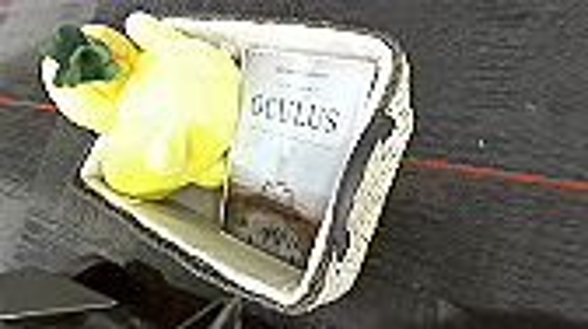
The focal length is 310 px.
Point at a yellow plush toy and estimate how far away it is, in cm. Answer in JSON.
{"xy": [155, 99], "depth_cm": 35.0}
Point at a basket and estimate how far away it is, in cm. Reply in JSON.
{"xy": [173, 225], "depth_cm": 39.1}
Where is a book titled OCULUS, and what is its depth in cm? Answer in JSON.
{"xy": [306, 89], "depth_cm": 35.1}
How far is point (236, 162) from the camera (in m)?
0.42
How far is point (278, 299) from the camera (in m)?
0.28
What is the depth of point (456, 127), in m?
0.41
